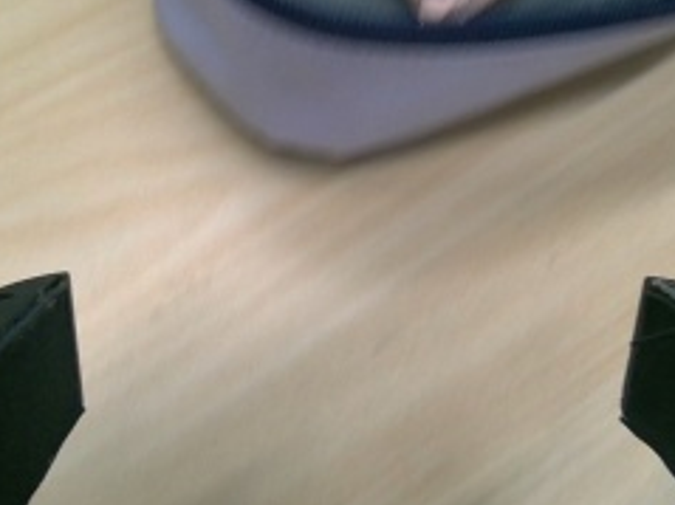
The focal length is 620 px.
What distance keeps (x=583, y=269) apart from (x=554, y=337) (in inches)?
0.82

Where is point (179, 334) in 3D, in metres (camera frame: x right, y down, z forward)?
(-0.037, 0.019, 0.139)

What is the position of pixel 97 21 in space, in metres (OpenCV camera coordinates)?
(-0.077, -0.074, 0.192)

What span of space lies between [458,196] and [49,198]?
0.352 feet

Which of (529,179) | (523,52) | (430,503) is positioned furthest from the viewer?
(529,179)

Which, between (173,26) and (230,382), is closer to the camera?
(230,382)

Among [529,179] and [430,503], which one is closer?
[430,503]

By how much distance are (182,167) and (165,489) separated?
0.083 metres

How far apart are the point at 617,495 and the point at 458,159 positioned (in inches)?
3.55

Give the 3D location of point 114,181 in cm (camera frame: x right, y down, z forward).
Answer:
(-5.9, -1.9, 16.0)

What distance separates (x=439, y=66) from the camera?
0.451ft

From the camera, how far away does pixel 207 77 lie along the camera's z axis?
0.157 metres

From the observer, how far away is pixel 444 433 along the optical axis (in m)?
0.132

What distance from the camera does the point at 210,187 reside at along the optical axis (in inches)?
6.34

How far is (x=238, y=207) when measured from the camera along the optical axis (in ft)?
0.518

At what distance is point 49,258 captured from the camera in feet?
0.482

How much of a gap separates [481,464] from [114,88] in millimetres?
141

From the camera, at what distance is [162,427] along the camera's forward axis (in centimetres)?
12.8

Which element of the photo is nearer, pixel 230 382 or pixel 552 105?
pixel 230 382

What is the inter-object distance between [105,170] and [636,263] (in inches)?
5.47

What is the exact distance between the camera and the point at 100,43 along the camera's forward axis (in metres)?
0.187

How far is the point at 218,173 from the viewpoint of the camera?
163 mm

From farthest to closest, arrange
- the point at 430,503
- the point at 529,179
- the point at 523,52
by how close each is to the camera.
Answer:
the point at 529,179 > the point at 523,52 > the point at 430,503
